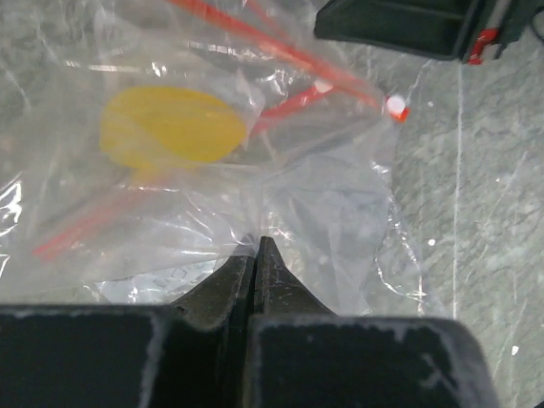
the point at (x=396, y=73) camera distance	33.7 centimetres
depth to the point at (x=377, y=98)	33.4 centimetres
camera range to the point at (x=352, y=180)	33.2 centimetres
